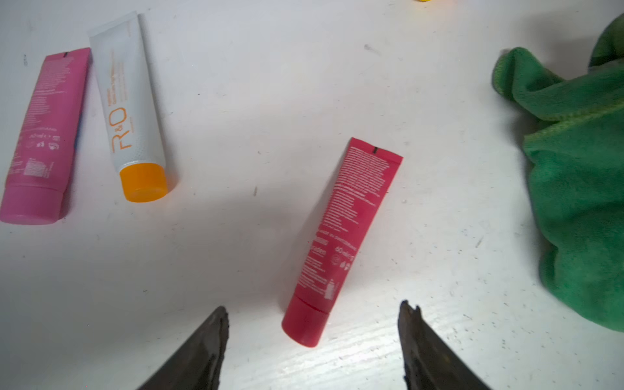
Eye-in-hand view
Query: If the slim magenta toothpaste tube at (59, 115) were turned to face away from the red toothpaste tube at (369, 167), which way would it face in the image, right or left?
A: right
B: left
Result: B
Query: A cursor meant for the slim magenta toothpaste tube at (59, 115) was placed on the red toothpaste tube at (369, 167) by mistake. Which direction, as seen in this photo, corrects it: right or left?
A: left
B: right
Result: A
